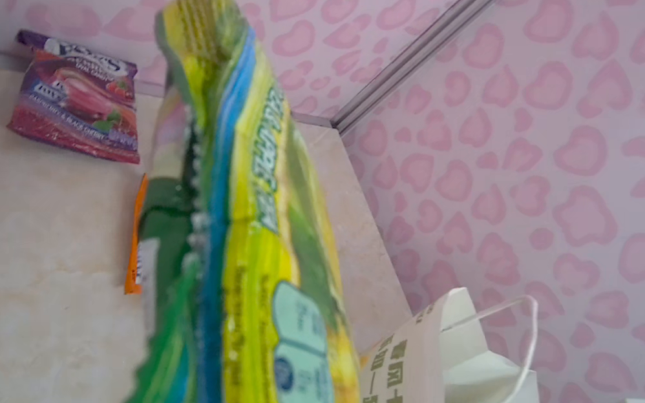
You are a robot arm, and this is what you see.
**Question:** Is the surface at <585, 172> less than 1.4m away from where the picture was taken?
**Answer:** yep

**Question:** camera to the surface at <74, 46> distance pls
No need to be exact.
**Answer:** The depth of the surface at <74, 46> is 0.53m.

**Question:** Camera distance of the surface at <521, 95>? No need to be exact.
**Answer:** The z-distance from the camera to the surface at <521, 95> is 0.72m.

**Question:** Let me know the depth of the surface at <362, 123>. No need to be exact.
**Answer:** The depth of the surface at <362, 123> is 0.93m.

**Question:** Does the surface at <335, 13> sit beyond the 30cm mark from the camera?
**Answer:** yep

